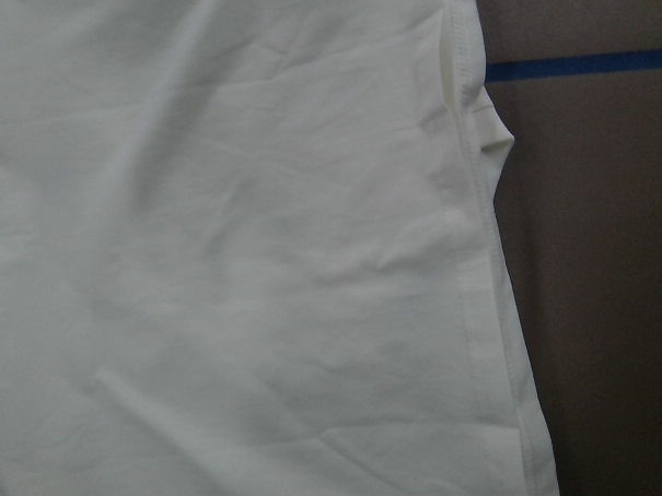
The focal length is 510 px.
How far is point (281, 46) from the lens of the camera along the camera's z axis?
28.6 centimetres

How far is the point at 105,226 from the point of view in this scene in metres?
0.308

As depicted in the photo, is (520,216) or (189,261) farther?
(189,261)

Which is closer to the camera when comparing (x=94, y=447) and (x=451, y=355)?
(x=451, y=355)

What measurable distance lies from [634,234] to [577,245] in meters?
0.028

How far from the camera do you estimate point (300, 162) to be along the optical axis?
0.286 metres

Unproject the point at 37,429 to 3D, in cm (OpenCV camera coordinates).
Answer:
(-18.5, 11.5, 32.0)

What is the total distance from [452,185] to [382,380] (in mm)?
114

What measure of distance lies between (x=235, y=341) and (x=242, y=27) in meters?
0.182

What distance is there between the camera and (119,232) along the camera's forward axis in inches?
12.07

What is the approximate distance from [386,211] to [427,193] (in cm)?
2.4

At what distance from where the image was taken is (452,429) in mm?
276

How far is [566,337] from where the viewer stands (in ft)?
0.876

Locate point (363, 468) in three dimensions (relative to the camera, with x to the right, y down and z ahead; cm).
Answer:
(1.8, 12.4, 28.4)

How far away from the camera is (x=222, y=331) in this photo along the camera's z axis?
29.9 centimetres

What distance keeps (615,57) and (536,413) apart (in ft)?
0.625

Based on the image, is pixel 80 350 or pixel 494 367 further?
pixel 80 350

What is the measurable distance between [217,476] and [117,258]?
0.144 meters

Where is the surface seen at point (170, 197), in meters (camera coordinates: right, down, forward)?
(-0.095, -0.030, 0.300)

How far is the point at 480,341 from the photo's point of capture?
27.1cm

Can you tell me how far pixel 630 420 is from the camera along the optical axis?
26.2 cm
